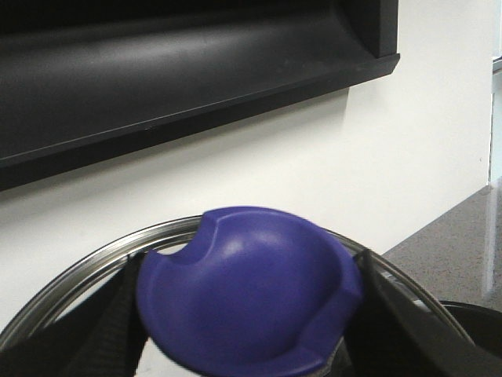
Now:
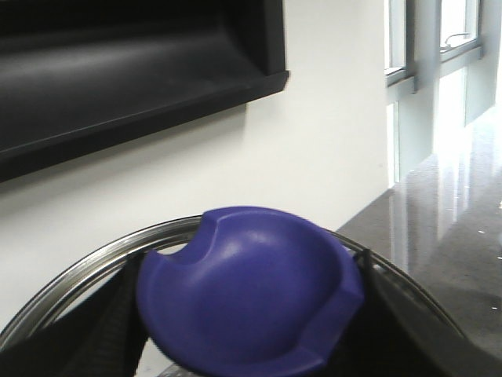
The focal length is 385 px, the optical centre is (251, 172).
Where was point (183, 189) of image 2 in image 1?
[283, 169]
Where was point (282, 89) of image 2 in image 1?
[391, 72]
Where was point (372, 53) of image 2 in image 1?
[480, 38]
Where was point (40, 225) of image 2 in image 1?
[164, 191]
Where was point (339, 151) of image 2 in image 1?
[437, 141]
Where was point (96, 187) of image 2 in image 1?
[210, 161]
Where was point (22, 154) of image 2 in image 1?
[165, 124]
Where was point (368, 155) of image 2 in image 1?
[468, 147]
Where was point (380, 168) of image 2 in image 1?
[479, 162]
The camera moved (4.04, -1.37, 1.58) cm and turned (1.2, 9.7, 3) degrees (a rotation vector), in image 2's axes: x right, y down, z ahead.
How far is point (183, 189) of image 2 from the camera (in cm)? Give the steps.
Same point in image 1: (283, 169)
Lens distortion: small
Without the rotation = (283, 169) rotated by (-1.2, -9.7, -3) degrees = (218, 177)
Disparity in x = 218 - 183 = 35 px
Pixels from centre = 218 - 251 = -33 px
Depth = (focal length · move right - pixels from centre · move ahead) / disparity = (385 · 4.04 - (-33) · 1.58) / 35 = (1555.4 - (-52.14)) / 35 = 1607.54 / 35 = 45.9 cm
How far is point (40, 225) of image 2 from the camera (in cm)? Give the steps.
Same point in image 1: (164, 191)
Lens distortion: small
Without the rotation = (164, 191) rotated by (-1.2, -9.7, -3) degrees = (93, 207)
Disparity in x = 93 - 40 = 53 px
Pixels from centre = 93 - 251 = -158 px
Depth = (focal length · move right - pixels from centre · move ahead) / disparity = (385 · 4.04 - (-158) · 1.58) / 53 = (1555.4 - (-249.64)) / 53 = 1805.04 / 53 = 34.1 cm
